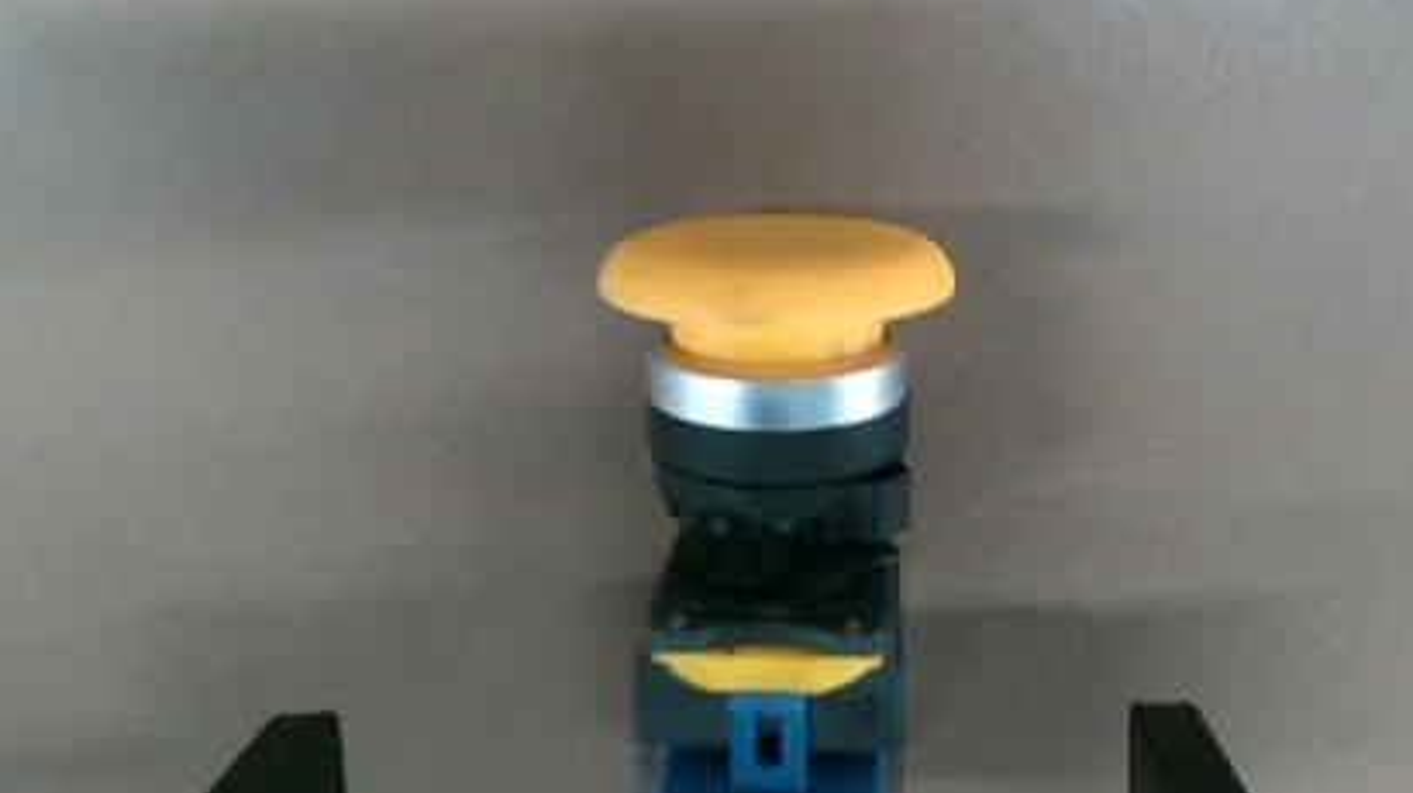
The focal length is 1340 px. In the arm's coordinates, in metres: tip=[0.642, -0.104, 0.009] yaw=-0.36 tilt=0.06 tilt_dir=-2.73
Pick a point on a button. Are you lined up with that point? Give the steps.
Button: at (766, 556)
Spot straight below the gripper: (737, 732)
Gap right in the image ≈ 0.005 m
Gap up in the image ≈ 0.026 m
Image right, in the arm's axes = (cos(yaw), sin(yaw)) = (cos(-0.36), sin(-0.36)) = (0.936, -0.352)
Image up, in the arm's axes = (-sin(yaw), cos(yaw)) = (0.352, 0.936)
Move = gap right × image right + gap up × image up = 0.005 × (0.936, -0.352) + 0.026 × (0.352, 0.936) = (0.014, 0.023) m
Goal = tip + move = (0.642, -0.104) + (0.014, 0.023) = (0.656, -0.081) m
Distance to move = √(0.014² + 0.023²) = 0.027 m
Lined up (within 0.02 m)? 0.027 ≥ 0.02, so no
